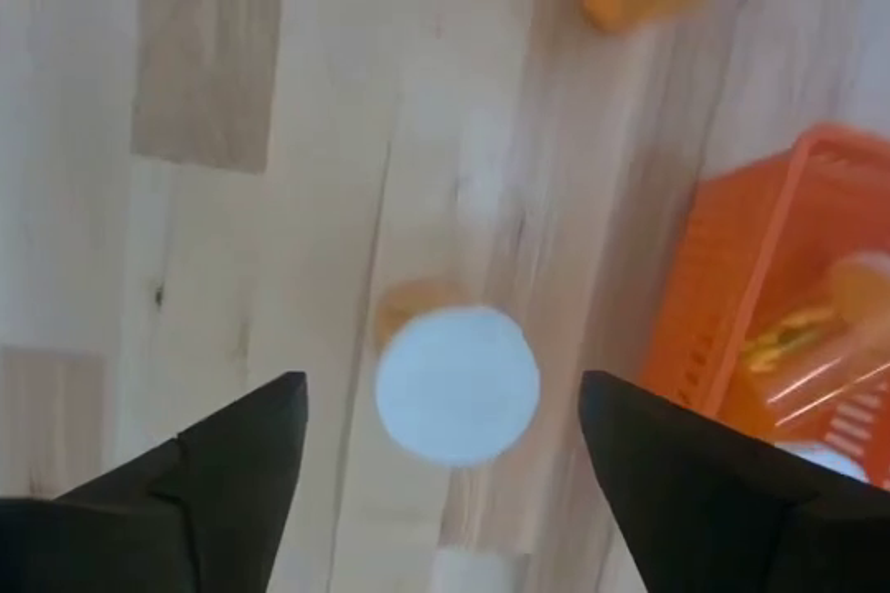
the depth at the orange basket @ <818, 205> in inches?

7.9

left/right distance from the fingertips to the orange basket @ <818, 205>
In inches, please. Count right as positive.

+5.9

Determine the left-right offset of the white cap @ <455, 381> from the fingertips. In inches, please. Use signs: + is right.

+0.3

